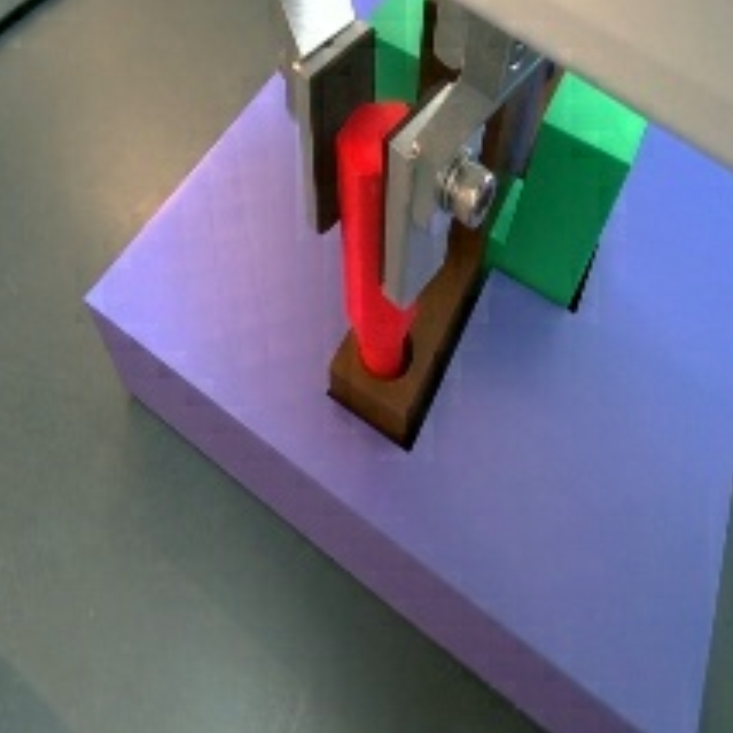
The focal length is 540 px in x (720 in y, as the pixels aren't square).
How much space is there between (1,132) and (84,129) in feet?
0.17

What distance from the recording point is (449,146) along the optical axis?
0.11 meters

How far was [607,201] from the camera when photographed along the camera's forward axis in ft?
0.59

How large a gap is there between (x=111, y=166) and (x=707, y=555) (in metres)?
0.32

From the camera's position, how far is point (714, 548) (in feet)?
0.58

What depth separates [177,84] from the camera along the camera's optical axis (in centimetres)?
34.3

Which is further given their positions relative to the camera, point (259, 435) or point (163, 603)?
point (163, 603)

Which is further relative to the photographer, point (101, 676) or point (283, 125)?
point (283, 125)

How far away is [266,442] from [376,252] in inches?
2.64

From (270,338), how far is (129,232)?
0.453 feet

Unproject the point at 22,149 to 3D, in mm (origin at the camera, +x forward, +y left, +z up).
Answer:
(311, 208, 98)

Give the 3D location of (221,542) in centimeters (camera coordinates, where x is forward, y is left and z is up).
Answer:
(22.2, 6.0, -5.5)

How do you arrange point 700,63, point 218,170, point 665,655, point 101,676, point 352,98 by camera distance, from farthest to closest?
1. point 218,170
2. point 101,676
3. point 665,655
4. point 352,98
5. point 700,63

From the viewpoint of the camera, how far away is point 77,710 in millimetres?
193

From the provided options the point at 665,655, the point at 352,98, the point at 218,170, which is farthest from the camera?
the point at 218,170

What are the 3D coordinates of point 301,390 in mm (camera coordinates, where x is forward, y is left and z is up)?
(192, 24, -6)

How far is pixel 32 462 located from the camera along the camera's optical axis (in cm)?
23.1

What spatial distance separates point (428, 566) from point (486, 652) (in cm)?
3.5

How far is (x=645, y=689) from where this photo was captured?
158 millimetres

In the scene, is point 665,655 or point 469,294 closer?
point 665,655

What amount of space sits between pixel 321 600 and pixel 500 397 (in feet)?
0.30

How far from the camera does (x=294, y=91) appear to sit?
13.3cm

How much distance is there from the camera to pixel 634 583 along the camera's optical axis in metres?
0.17
